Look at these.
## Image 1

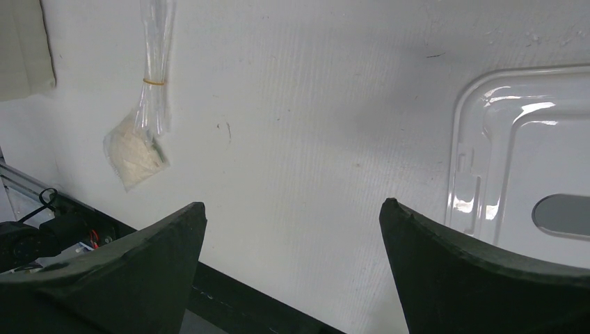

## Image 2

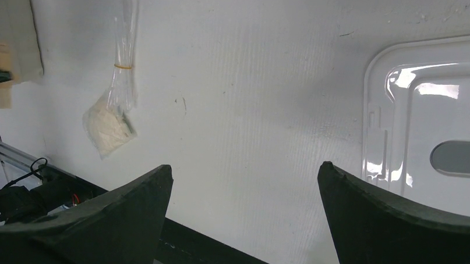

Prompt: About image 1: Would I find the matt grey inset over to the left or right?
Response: Right

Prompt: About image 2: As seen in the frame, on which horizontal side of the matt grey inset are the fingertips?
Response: Left

